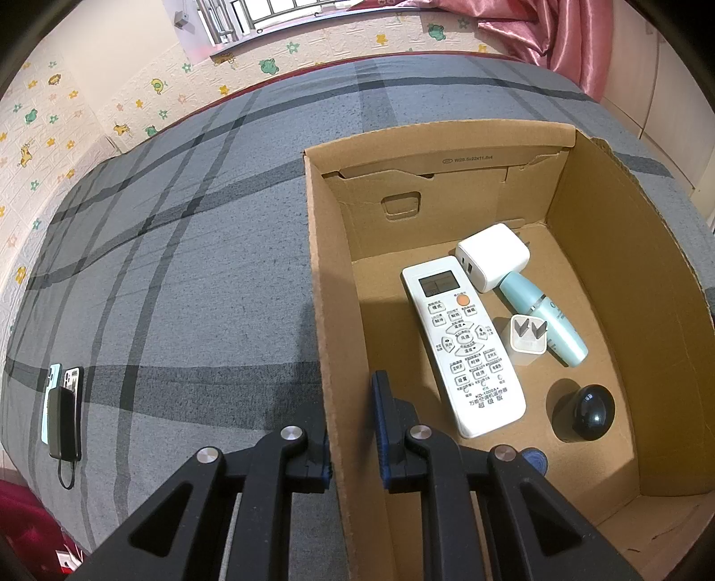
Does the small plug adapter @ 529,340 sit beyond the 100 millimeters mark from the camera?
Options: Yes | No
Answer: Yes
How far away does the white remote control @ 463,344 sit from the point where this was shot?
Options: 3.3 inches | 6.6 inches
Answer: 6.6 inches
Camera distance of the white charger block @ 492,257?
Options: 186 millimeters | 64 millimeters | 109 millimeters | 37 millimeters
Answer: 186 millimeters
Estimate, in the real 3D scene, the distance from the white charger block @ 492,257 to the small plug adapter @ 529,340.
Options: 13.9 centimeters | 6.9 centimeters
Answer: 6.9 centimeters
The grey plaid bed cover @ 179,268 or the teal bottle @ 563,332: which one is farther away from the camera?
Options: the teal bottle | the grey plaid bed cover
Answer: the grey plaid bed cover
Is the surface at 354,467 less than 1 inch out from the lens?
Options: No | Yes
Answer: No
